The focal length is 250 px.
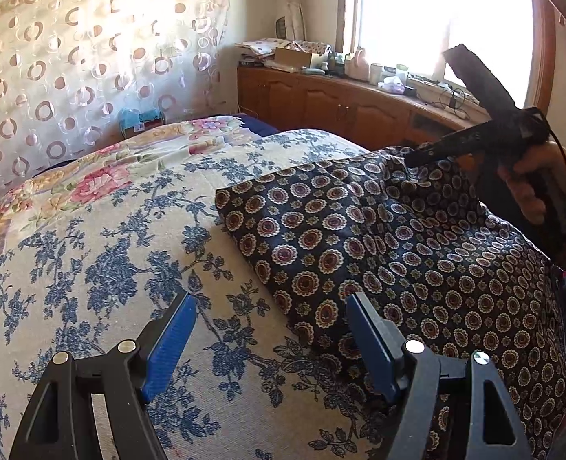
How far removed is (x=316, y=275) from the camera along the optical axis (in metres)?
0.158

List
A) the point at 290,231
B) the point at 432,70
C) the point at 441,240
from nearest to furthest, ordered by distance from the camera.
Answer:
1. the point at 290,231
2. the point at 441,240
3. the point at 432,70

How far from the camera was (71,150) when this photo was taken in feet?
4.108

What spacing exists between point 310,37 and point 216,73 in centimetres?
82.1

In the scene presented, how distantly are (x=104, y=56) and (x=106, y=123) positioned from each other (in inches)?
20.43

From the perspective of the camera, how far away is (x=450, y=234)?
224 mm

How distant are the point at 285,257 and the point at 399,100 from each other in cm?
126.6

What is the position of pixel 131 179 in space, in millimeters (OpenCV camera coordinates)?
(-546, -186, 775)

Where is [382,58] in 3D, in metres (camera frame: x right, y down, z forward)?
(0.687, -1.164, 1.321)

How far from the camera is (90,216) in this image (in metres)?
0.211

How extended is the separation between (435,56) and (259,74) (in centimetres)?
128.8

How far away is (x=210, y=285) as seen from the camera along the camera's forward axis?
173mm

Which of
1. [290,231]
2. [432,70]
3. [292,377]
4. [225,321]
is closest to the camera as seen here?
[292,377]

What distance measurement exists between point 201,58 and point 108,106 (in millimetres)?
790

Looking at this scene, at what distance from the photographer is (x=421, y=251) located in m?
0.204

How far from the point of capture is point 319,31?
1499mm

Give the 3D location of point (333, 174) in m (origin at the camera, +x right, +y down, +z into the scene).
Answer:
(0.044, -0.048, 0.214)

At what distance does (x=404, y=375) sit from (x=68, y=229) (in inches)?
11.80

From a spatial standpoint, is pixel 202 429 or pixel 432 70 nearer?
pixel 202 429

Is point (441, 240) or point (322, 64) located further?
point (322, 64)

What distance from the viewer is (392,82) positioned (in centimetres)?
114.8

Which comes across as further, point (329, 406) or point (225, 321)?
point (225, 321)

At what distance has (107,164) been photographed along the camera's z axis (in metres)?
0.854
